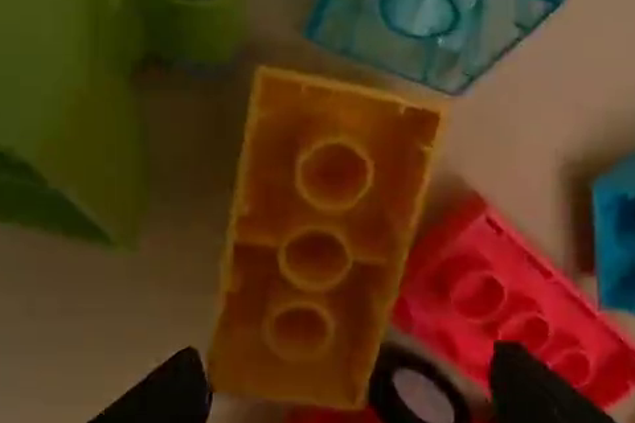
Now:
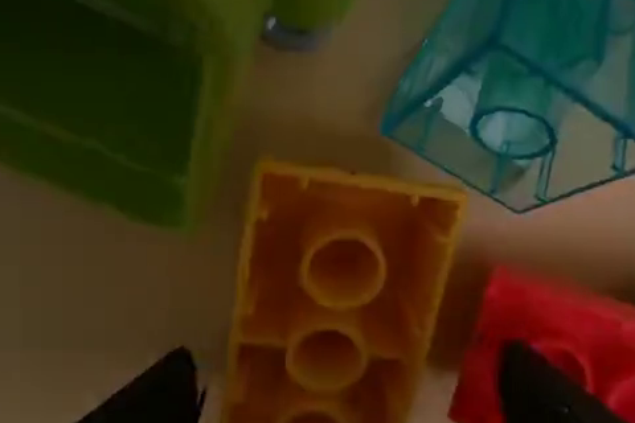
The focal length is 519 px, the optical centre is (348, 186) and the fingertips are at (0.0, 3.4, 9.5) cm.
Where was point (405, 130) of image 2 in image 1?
[325, 31]
